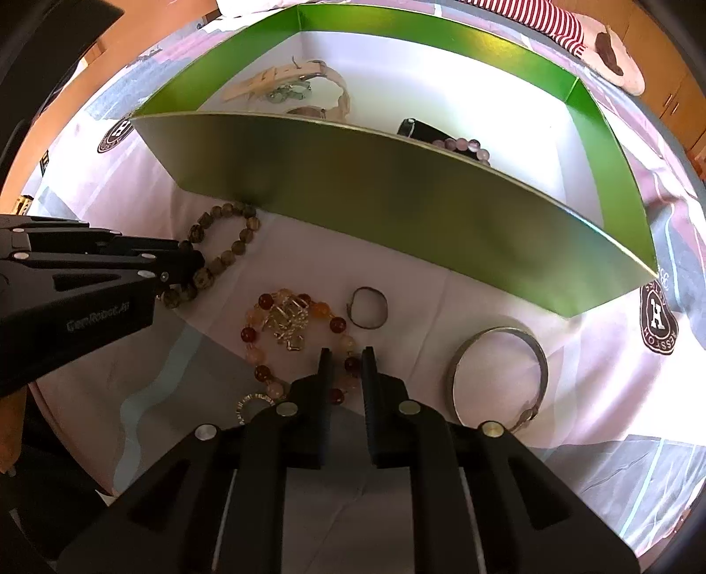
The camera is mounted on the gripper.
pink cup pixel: pink cup not found
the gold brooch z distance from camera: 12.7 cm
